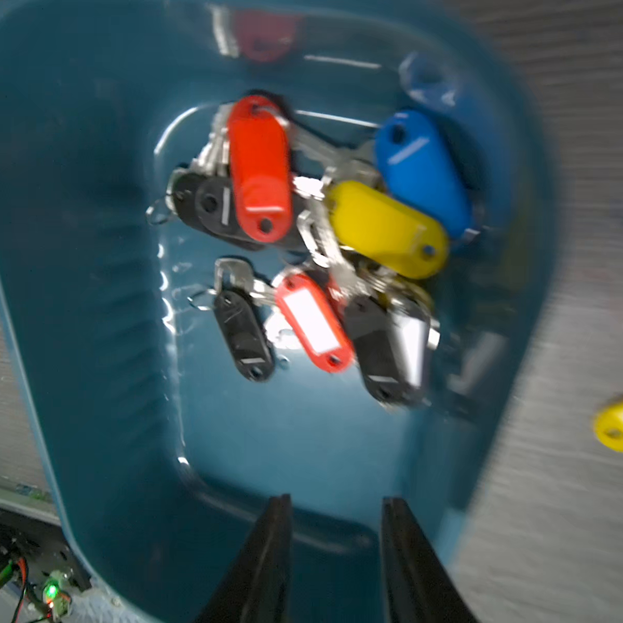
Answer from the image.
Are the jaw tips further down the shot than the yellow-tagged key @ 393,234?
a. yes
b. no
a
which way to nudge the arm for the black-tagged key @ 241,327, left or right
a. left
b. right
a
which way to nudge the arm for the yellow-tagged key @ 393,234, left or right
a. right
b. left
a
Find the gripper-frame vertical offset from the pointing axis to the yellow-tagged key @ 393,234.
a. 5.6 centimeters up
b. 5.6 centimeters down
a
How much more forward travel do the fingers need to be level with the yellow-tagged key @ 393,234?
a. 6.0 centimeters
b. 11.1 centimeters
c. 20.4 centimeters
a
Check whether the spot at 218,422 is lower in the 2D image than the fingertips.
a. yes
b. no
b
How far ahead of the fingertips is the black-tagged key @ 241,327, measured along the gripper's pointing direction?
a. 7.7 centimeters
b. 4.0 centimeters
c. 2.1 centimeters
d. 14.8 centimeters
a
